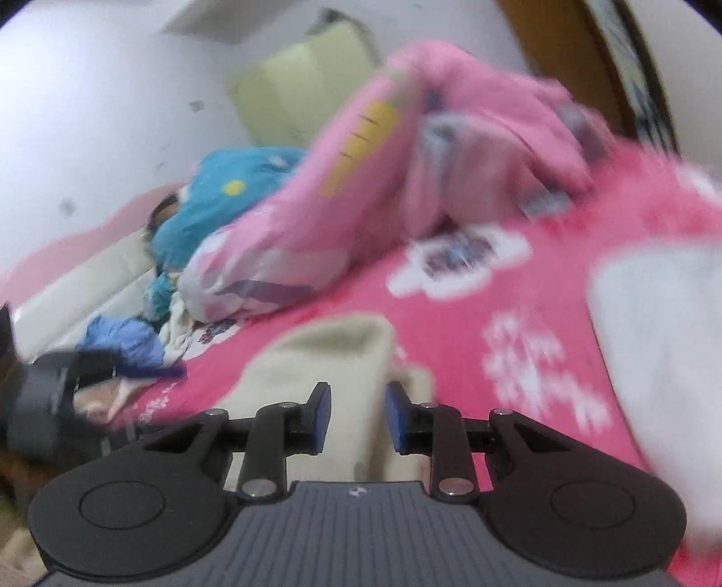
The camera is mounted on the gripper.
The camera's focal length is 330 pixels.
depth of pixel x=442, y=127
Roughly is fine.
Approx. 52 centimetres

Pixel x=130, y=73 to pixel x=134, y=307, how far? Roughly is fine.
Approx. 150 centimetres

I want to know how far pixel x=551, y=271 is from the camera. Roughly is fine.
Approx. 35 centimetres

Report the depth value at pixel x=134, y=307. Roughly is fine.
Approx. 115 centimetres

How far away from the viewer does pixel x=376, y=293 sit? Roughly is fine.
Approx. 53 centimetres

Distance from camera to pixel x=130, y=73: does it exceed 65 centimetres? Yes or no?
Yes

